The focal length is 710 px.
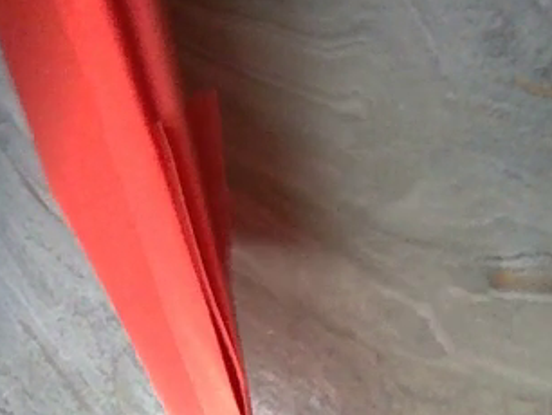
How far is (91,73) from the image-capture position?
0.408ft

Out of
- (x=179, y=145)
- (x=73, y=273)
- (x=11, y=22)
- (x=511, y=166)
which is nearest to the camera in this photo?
(x=511, y=166)

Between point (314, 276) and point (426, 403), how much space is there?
0.080 feet

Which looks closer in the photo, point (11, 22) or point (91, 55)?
point (91, 55)

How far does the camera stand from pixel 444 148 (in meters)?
0.082

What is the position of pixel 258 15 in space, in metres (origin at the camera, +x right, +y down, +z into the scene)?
(-0.002, -0.026, 0.099)

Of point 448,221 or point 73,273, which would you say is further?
point 73,273

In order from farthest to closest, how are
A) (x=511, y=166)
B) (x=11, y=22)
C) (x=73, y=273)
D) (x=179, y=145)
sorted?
(x=73, y=273), (x=11, y=22), (x=179, y=145), (x=511, y=166)

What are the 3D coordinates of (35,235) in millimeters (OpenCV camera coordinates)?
(-63, 7, 183)

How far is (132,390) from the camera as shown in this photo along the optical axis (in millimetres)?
166

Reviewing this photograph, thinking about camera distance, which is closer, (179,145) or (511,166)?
(511,166)

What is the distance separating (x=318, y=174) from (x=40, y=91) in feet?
0.252

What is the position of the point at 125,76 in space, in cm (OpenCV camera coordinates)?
(-2.4, -2.1, 11.4)

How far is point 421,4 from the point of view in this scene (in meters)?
0.079

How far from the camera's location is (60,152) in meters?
0.150

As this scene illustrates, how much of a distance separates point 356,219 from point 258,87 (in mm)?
24

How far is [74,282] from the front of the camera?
17.3 centimetres

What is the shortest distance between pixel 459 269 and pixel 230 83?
0.045m

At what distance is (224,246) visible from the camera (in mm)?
110

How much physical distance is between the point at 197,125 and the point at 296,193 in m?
0.021

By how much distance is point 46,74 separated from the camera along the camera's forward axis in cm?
14.2

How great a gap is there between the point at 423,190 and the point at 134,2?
5.5 cm

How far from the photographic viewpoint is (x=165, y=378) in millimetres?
145
